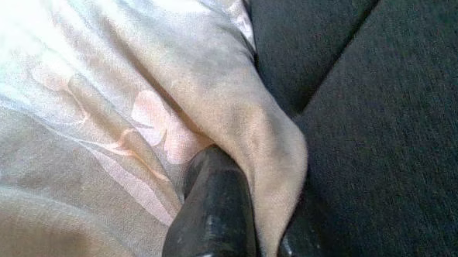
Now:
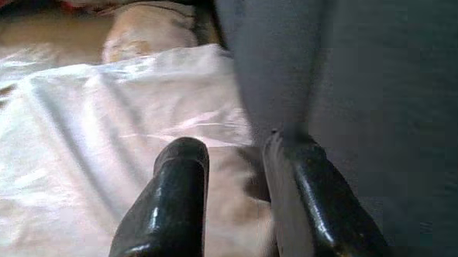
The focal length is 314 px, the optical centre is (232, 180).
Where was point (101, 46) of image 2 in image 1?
out of view
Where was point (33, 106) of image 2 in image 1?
out of view
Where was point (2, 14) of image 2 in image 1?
out of view
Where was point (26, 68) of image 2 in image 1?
out of view
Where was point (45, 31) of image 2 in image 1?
out of view
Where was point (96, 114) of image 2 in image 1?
out of view
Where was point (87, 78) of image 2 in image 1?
out of view
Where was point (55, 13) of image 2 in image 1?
out of view
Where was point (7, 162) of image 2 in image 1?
out of view
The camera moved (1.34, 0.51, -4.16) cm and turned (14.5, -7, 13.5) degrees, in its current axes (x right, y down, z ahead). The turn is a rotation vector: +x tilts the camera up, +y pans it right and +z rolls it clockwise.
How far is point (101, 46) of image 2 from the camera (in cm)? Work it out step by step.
Match in image 1: out of view, so can't triangulate
Depth by eye ~ 72.2 cm
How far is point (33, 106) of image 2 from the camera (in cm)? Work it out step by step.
Match in image 1: out of view, so can't triangulate
Depth by eye ~ 40.1 cm
